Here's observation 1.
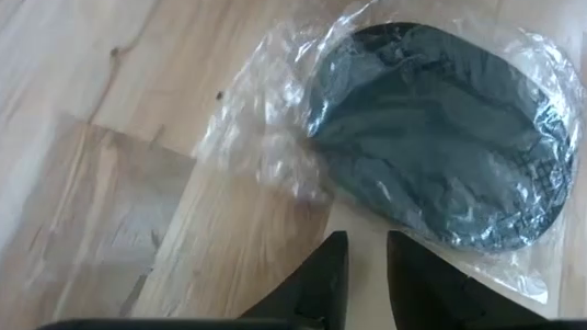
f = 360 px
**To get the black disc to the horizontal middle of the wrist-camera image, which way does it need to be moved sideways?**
left

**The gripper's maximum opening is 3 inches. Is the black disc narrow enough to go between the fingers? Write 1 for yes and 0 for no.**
0

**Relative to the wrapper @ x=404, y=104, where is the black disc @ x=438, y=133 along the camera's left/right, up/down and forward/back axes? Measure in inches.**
0.5 to the right; 0.4 down; 0.0 back

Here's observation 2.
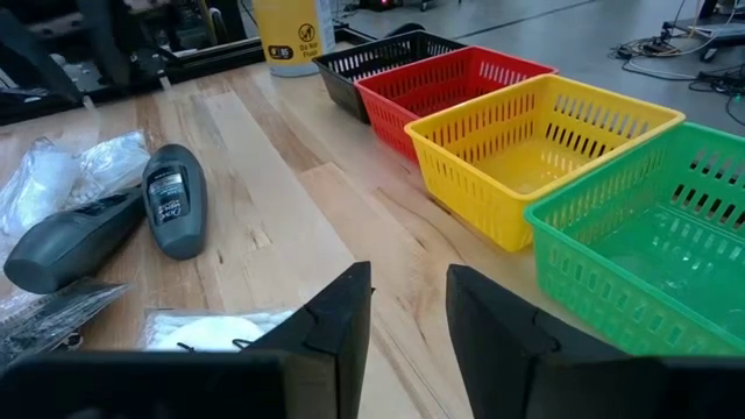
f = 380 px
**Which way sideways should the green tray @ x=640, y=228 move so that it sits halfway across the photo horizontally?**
left

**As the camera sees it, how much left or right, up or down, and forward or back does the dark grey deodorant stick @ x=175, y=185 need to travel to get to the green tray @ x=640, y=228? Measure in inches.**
12.9 to the right; 1.2 down; 1.4 back

